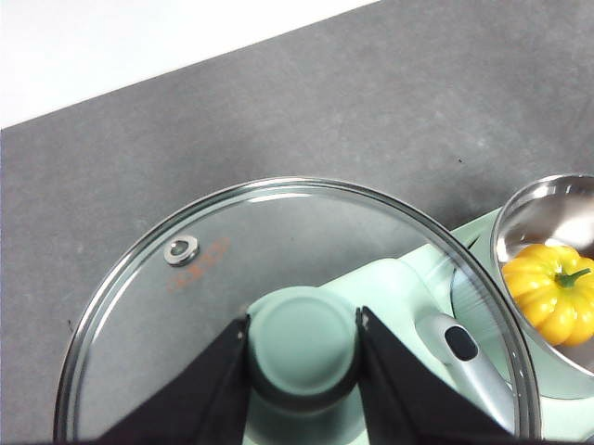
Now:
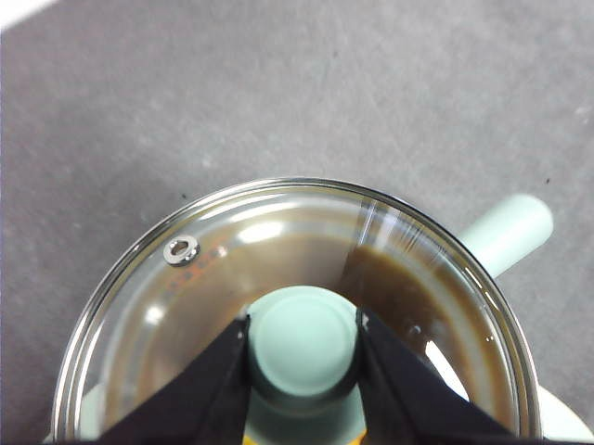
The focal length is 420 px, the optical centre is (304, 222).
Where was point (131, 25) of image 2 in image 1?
[442, 32]
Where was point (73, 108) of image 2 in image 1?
[395, 80]
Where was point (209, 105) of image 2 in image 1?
[490, 105]
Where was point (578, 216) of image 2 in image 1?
out of view
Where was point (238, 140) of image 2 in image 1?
[506, 136]
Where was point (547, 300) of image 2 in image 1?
out of view
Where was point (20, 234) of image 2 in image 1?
[352, 149]
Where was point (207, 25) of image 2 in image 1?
[499, 47]
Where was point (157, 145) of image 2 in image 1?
[448, 121]
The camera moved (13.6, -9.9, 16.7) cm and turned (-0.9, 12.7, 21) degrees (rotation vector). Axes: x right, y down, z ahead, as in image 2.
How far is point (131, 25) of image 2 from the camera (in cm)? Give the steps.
Same point in image 1: (442, 32)
Lens distortion: small
With the camera's turn undone = (442, 32) rotated by (0.9, -12.7, -21) degrees = (272, 10)
Parallax in x = 272 - 131 = 141 px
Pixels from centre = 272 - 304 = -32 px
Depth = (focal length * move right - pixels from centre * move ahead) / parallax = (420 * 13.6 - (-32) * 16.7) / 141 = (5712 - (-534.4)) / 141 = 6246.4 / 141 = 44.3 cm
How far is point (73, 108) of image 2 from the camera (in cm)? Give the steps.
Same point in image 1: (395, 80)
Lens distortion: small
With the camera's turn undone = (395, 80) rotated by (0.9, -12.7, -21) degrees = (245, 68)
Parallax in x = 245 - 73 = 172 px
Pixels from centre = 245 - 304 = -59 px
Depth = (focal length * move right - pixels from centre * move ahead) / parallax = (420 * 13.6 - (-59) * 16.7) / 172 = (5712 - (-985.3)) / 172 = 6697.3 / 172 = 38.9 cm
